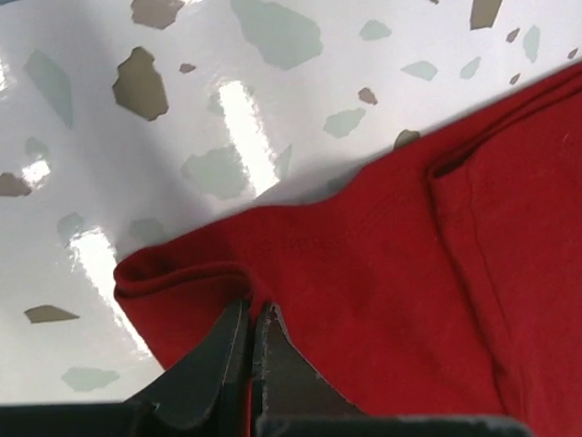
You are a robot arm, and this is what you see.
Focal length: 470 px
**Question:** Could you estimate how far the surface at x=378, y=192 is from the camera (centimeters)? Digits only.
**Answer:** 19.2

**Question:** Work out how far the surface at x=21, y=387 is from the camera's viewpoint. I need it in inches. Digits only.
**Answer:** 7.1

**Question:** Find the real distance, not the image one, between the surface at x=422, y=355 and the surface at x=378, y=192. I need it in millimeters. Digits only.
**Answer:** 96

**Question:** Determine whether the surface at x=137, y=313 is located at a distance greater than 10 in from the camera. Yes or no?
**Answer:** no

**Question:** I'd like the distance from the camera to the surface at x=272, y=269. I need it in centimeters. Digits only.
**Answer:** 19.0

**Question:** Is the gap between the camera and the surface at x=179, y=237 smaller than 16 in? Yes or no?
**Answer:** yes

